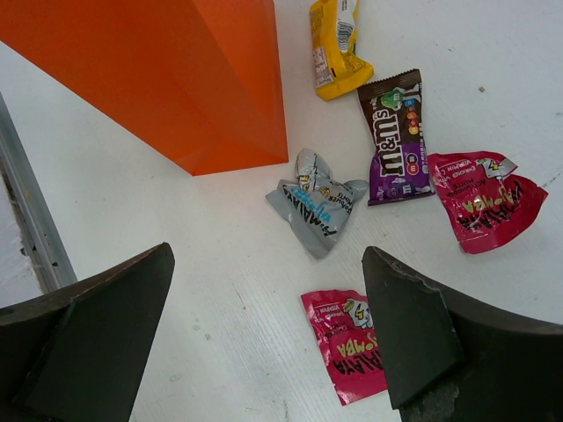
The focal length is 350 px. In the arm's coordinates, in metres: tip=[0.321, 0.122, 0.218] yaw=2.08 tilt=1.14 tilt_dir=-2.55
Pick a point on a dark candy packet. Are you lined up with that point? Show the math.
Dark candy packet: at (391, 100)
Where the gripper would land, going straight down: (307, 281)
Gap right in the picture ≈ 0.088 m
Gap up in the picture ≈ 0.176 m
Picture right, in the arm's axes = (cos(yaw), sin(yaw)) = (cos(2.08), sin(2.08)) = (-0.487, 0.873)
Picture up, in the arm's axes = (-sin(yaw), cos(yaw)) = (-0.873, -0.487)
Move = gap right * picture right + gap up * picture up = 0.088 * (-0.487, 0.873) + 0.176 * (-0.873, -0.487) = (-0.197, -0.009) m
Target = tip + move = (0.321, 0.122) + (-0.197, -0.009) = (0.124, 0.113) m
Length of the move = sqrt((-0.197)^2 + (-0.009)^2) = 0.197 m
Lined up (within 0.02 m)? 0.197 >= 0.02, so no
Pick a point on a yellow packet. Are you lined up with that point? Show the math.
Yellow packet: at (340, 70)
Where the gripper would land, going straight down: (307, 281)
Gap right in the picture ≈ 0.039 m
Gap up in the picture ≈ 0.209 m
Picture right, in the arm's axes = (cos(yaw), sin(yaw)) = (cos(2.08), sin(2.08)) = (-0.487, 0.873)
Picture up, in the arm's axes = (-sin(yaw), cos(yaw)) = (-0.873, -0.487)
Move = gap right * picture right + gap up * picture up = 0.039 * (-0.487, 0.873) + 0.209 * (-0.873, -0.487) = (-0.201, -0.068) m
Target = tip + move = (0.321, 0.122) + (-0.201, -0.068) = (0.120, 0.054) m
Length of the move = sqrt((-0.201)^2 + (-0.068)^2) = 0.212 m
Lined up (within 0.02 m)? 0.212 >= 0.02, so no
